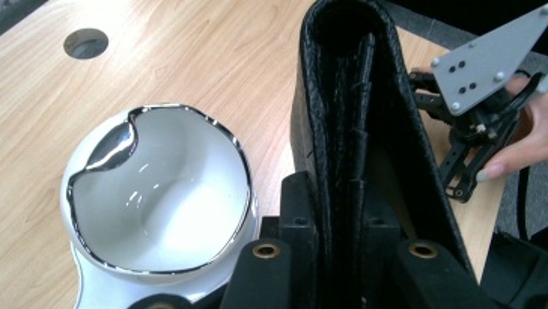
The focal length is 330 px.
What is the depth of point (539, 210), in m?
1.192
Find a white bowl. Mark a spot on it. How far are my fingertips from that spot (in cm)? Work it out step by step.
Where the fingertips would meet: at (320, 202), depth ≈ 11.4 cm
White bowl: at (160, 208), depth ≈ 30.0 cm
Ahead = object depth - fingertip depth = 30.0 - 11.4 = 18.6 cm
Right of the fingertips ≈ -13.1 cm
Down from the fingertips ≈ 1.8 cm
Distance = √(ahead² + right² + down²) = √(18.6² + (-13.1)² + 1.8²) = 22.8 cm
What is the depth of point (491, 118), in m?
0.267
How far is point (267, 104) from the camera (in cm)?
37.9
